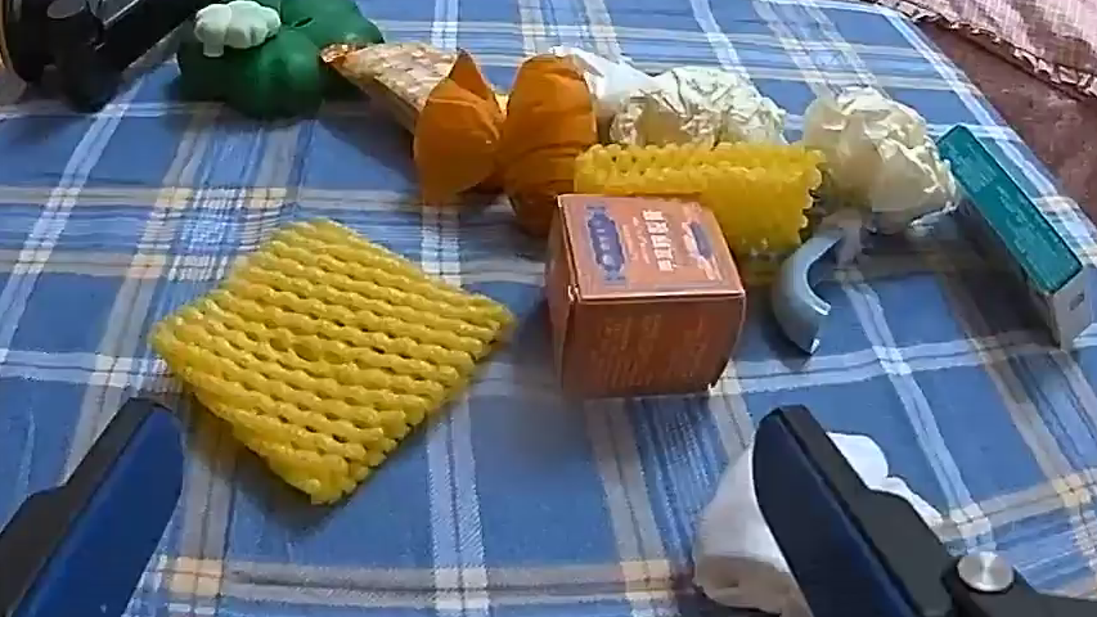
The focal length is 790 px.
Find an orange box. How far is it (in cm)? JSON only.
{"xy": [642, 274], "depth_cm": 21.0}
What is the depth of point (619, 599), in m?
0.18
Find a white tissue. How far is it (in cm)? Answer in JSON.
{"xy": [884, 163], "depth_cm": 26.2}
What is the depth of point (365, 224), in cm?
28.9
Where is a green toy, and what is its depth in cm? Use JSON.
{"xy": [270, 82], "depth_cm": 32.8}
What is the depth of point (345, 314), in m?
0.23
